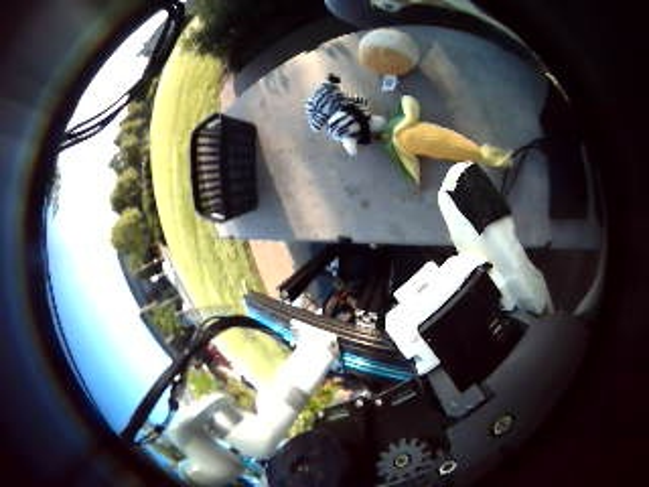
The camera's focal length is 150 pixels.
- the table near [305, 193] distance to camera: 43.5cm
